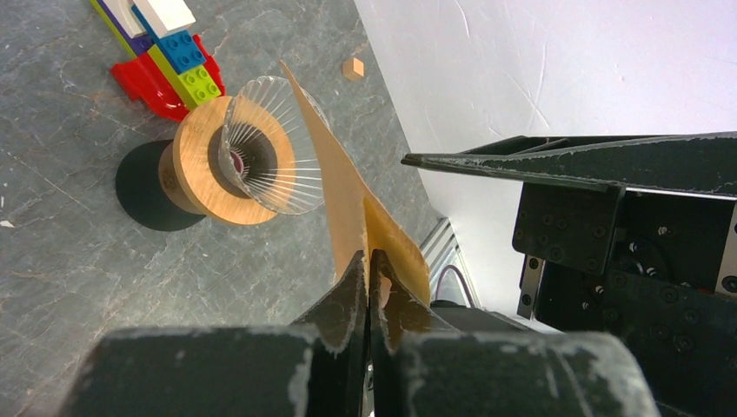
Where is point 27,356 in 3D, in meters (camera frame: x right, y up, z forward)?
(-0.265, -0.112, 0.285)

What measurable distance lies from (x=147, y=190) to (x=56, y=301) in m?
0.112

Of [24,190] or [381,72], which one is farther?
[381,72]

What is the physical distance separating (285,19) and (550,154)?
503 mm

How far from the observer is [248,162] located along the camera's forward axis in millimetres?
310

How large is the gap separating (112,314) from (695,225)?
1.351 feet

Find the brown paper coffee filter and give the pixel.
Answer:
(348, 195)

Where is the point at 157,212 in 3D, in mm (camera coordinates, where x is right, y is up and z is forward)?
(-195, -3, 337)

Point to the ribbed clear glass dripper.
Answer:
[270, 148]

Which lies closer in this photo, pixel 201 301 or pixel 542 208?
pixel 542 208

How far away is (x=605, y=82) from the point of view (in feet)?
1.899

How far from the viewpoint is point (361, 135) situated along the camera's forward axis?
64.1 centimetres

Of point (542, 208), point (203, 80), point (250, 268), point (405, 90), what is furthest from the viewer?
point (405, 90)

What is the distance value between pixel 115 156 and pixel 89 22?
0.412 feet

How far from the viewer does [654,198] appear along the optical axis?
0.157 metres

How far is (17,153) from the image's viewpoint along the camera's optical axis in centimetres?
29.5

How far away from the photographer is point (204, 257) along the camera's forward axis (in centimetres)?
40.2

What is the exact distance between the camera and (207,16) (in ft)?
1.435

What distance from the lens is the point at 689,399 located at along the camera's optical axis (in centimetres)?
13.6
